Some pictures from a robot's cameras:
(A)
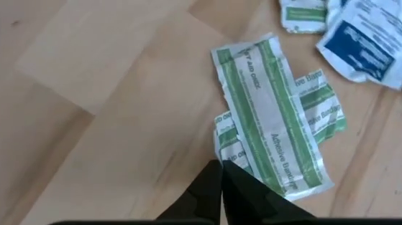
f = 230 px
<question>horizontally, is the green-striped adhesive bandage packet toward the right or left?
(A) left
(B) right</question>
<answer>B</answer>
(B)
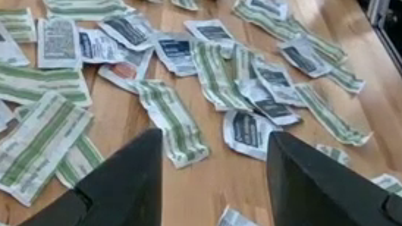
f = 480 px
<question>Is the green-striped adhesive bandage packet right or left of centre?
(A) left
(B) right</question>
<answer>A</answer>
